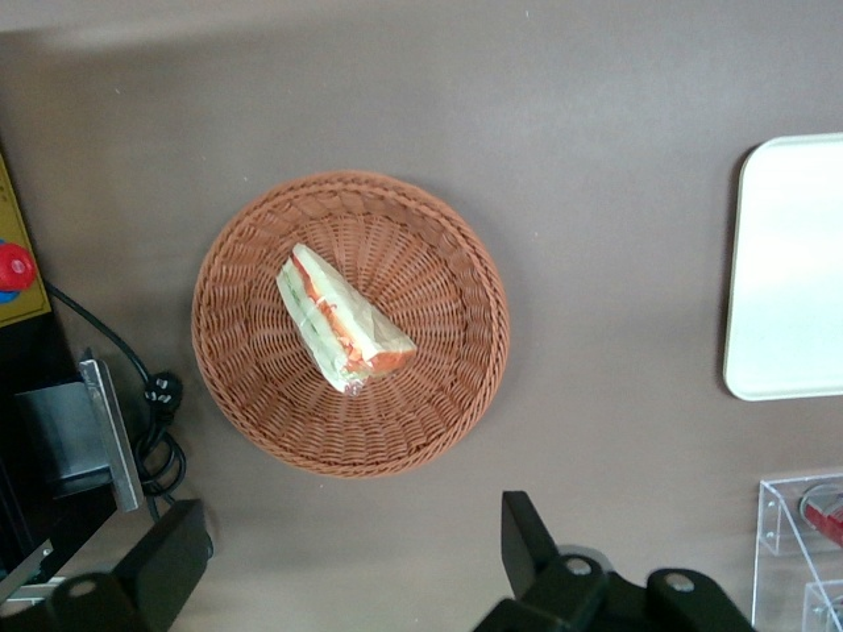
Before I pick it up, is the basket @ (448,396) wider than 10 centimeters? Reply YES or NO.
YES
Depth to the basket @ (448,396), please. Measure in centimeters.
It's roughly 52 centimeters from the lens.
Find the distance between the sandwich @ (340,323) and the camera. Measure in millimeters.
The sandwich @ (340,323) sits about 419 millimeters away.
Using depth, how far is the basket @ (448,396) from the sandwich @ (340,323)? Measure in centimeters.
Best guess: 15 centimeters.
